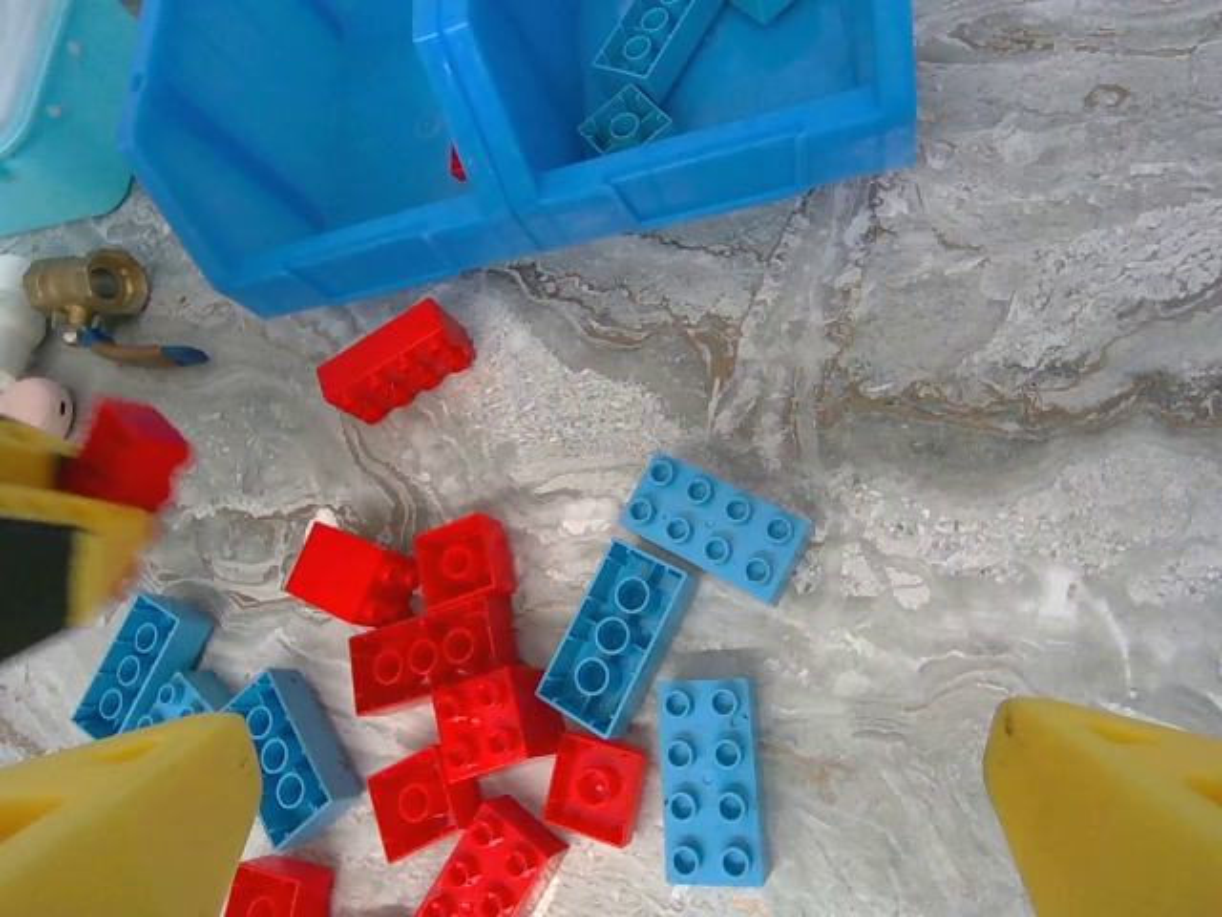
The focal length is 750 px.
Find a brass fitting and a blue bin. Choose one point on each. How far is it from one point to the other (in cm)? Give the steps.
Brass fitting: at (73, 291), depth ≈ 41.5 cm
Blue bin: at (291, 125), depth ≈ 39.1 cm
Offset across the image ≈ 15.7 cm
Depth offset = 41.5 - 39.1 = 2.4 cm
Distance = √(offset across the image² + depth offset²) = √(15.7² + 2.4²) = 15.9 cm
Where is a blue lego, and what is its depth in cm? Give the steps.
Location: (715, 820)
Edges: (664, 786), (759, 781)
Size in pixels = √((759 - 664)² + (786 - 781)²) = 95 px
Actual size ≈ 3.2 cm
Depth = focal length × actual size / size in pixels = 750 × 3.2 / 95 = 25.3 cm
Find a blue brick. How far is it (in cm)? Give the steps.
Location: (600, 673)
Edges: (577, 720), (658, 560)
Size in pixels = √((658 - 577)² + (720 - 560)²) = 179 px
Actual size ≈ 6.4 cm
Depth = focal length × actual size / size in pixels = 750 × 6.4 / 179 = 26.8 cm
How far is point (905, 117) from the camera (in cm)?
25.6
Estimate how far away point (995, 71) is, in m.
0.306
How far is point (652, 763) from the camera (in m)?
0.269
